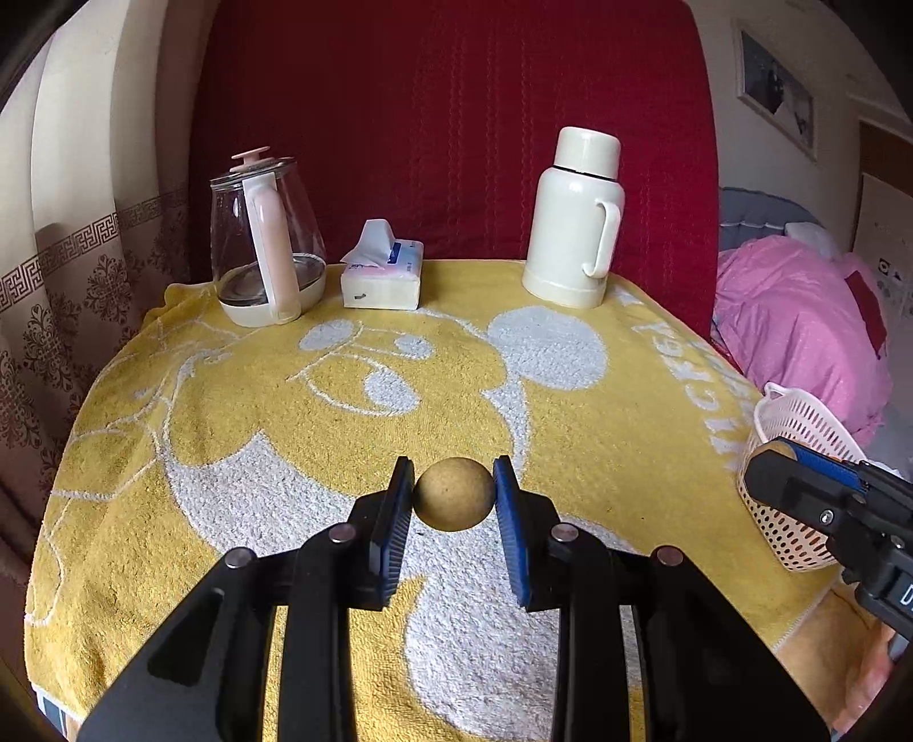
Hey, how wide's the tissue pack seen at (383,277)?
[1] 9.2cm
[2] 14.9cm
1
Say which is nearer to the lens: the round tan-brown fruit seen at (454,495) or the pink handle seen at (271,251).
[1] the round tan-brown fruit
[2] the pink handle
1
